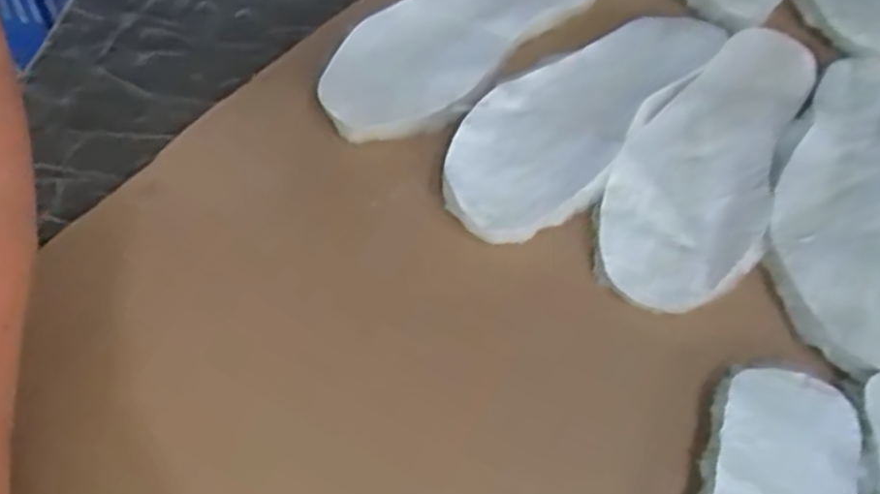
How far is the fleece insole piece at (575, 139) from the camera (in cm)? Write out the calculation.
Endpoints: (473, 234), (691, 18)
Physical size: about 18.9 cm
Size in pixels = sqrt((691 - 473)^2 + (234 - 18)^2) = 307 px
Focal length: about 760 px
Depth = focal length * physical size / size in pixels = 760 * 18.9 / 307 = 46.8 cm
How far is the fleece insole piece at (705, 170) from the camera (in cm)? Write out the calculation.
Endpoints: (745, 29), (657, 310)
Physical size: about 17.7 cm
Size in pixels = sqrt((745 - 657)^2 + (310 - 29)^2) = 294 px
Depth = focal length * physical size / size in pixels = 760 * 17.7 / 294 = 45.8 cm
